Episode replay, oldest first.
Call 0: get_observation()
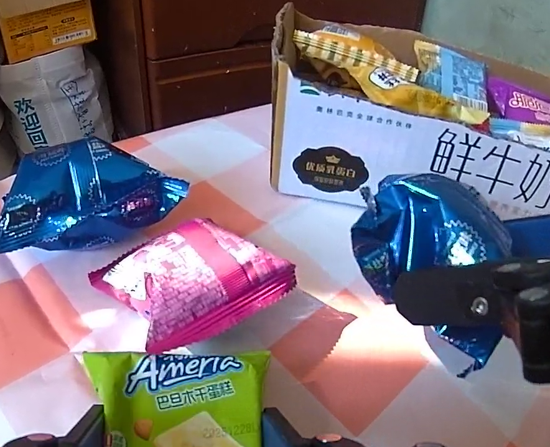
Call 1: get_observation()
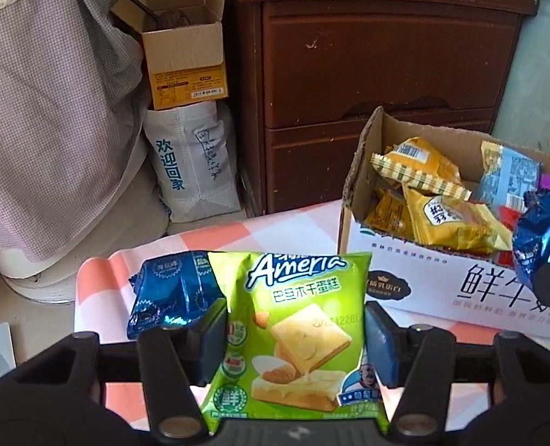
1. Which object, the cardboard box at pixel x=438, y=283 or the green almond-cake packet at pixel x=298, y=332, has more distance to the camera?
the cardboard box
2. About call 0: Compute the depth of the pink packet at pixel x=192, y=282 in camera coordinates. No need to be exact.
about 17 centimetres
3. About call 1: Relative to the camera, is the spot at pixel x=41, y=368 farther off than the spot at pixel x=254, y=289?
no
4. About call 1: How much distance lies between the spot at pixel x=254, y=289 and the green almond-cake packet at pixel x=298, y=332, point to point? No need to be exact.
about 2 centimetres
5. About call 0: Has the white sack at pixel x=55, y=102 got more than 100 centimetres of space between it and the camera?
no
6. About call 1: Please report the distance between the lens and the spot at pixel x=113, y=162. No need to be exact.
about 58 centimetres
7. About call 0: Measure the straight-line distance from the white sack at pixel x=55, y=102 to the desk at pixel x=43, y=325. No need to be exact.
about 50 centimetres
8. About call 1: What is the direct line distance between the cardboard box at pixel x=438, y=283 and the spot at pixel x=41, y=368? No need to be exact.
about 24 centimetres
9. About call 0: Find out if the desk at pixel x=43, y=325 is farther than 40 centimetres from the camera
no
